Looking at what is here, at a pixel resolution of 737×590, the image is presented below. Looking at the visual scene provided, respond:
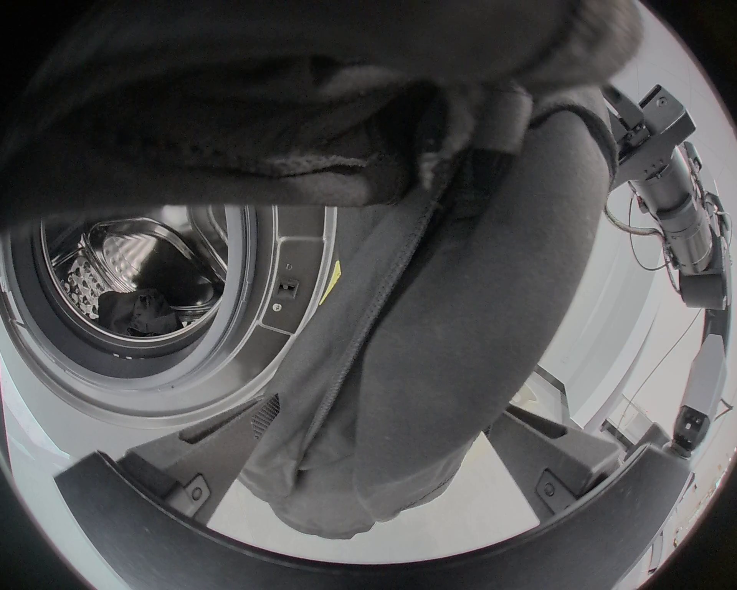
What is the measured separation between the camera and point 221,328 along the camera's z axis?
0.530 feet

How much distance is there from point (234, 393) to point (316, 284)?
171mm

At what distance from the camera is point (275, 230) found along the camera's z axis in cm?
15.5

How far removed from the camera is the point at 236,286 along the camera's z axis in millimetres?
153

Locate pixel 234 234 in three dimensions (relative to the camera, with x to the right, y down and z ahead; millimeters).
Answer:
(-105, -47, 135)

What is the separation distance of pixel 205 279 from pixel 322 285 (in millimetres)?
385

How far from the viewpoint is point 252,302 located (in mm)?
170

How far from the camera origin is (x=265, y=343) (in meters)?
0.195

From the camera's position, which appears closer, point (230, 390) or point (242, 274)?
point (242, 274)

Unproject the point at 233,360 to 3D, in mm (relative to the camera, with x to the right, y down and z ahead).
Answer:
(-146, 71, 184)

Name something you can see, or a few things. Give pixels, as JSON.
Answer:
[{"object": "drum", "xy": [147, 261]}, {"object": "hanging cloth", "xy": [460, 308]}]

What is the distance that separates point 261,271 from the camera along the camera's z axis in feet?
0.535

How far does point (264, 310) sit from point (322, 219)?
0.102 meters

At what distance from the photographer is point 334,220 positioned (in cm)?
17.1

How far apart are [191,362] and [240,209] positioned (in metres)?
0.161

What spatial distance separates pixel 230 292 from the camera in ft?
0.502

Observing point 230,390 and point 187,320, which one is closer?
point 230,390
